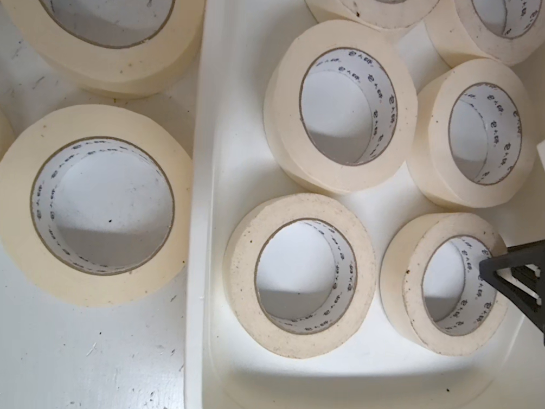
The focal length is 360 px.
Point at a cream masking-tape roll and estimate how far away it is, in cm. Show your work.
Pixel: (339, 109)
Edges: (263, 106), (416, 106)
Span in the image = 416 - 263 = 153 px
Physical span ~ 12.0 cm
Depth = focal length * physical span / span in the image = 360 * 12.0 / 153 = 28.2 cm
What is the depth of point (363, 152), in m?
0.315
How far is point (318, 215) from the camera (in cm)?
26.7
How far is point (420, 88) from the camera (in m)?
0.329
